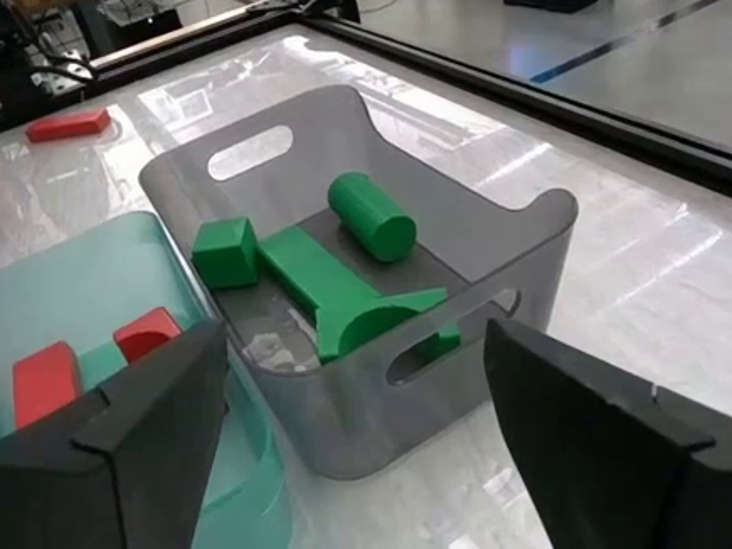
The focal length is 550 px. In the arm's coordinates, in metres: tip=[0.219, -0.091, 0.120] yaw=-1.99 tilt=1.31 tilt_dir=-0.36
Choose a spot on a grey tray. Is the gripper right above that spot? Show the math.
Grey tray: pixel (364, 406)
Spot straight below the gripper: below the picture
Offset right in the picture ~ -0.009 m
Offset up in the picture ~ 0.044 m
Picture right, in the arm's axes = (cos(yaw), sin(yaw)) = (cos(-1.99), sin(-1.99)) = (-0.407, -0.913)
Picture up, in the arm's axes = (-sin(yaw), cos(yaw)) = (0.913, -0.407)
Move = offset right * picture right + offset up * picture up = -0.009 * (-0.407, -0.913) + 0.044 * (0.913, -0.407) = (0.044, -0.010) m
New position = tip + move = (0.219, -0.091) + (0.044, -0.010) = (0.263, -0.101) m
Distance to move = sqrt(0.044**2 + (-0.010)**2) = 0.045 m
Lined up (within 0.02 m)? 0.045 >= 0.02, so no
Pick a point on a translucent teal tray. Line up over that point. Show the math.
Translucent teal tray: pixel (71, 293)
Spot straight below the gripper: below the picture
Offset right in the picture ~ -0.161 m
Offset up in the picture ~ 0.144 m
Picture right, in the arm's axes = (cos(yaw), sin(yaw)) = (cos(-1.99), sin(-1.99)) = (-0.407, -0.913)
Picture up, in the arm's axes = (-sin(yaw), cos(yaw)) = (0.913, -0.407)
Move = offset right * picture right + offset up * picture up = -0.161 * (-0.407, -0.913) + 0.144 * (0.913, -0.407) = (0.197, 0.088) m
New position = tip + move = (0.219, -0.091) + (0.197, 0.088) = (0.416, -0.003) m
Distance to move = sqrt(0.197**2 + 0.088**2) = 0.216 m
Lined up before moving (within 0.02 m)? 0.216 >= 0.02, so no
